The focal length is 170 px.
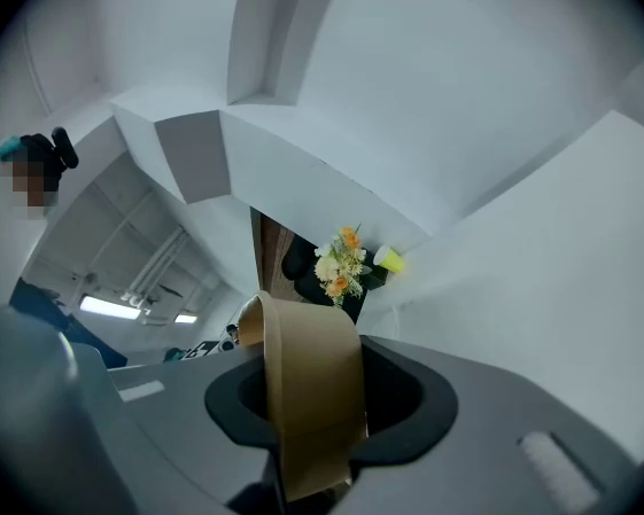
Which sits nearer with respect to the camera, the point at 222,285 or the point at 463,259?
the point at 463,259

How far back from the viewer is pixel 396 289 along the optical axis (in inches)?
19.11

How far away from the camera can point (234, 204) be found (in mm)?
932

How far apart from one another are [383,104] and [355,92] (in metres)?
0.088

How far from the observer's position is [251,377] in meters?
0.064

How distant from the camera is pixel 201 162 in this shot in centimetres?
51.3

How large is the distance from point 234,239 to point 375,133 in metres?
1.355

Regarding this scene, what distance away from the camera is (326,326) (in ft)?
0.315

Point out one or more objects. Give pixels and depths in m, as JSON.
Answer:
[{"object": "container wall", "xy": [305, 387], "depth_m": 0.075}]

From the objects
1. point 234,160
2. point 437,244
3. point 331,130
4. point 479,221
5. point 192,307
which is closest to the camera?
point 479,221

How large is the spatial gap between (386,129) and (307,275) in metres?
0.897

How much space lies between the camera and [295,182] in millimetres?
507

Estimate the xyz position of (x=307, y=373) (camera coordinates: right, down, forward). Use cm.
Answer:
(-0.8, 5.8, 7.8)

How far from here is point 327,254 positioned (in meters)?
0.429

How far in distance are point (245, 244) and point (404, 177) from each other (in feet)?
4.295

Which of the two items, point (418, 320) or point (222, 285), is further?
point (222, 285)

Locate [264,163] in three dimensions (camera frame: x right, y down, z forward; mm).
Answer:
(-183, -294, 491)

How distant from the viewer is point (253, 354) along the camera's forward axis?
0.077 meters
